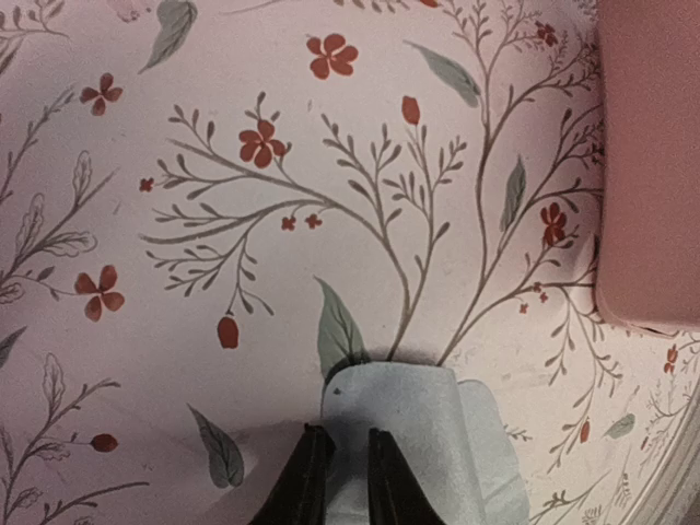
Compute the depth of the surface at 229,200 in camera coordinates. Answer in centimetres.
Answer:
9.2 centimetres
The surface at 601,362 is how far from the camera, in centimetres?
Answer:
12.9 centimetres
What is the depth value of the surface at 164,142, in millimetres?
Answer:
87 millimetres
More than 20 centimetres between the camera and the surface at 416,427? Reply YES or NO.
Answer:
NO
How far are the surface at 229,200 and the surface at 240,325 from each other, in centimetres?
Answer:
3.2 centimetres
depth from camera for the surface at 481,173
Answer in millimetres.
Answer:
113 millimetres
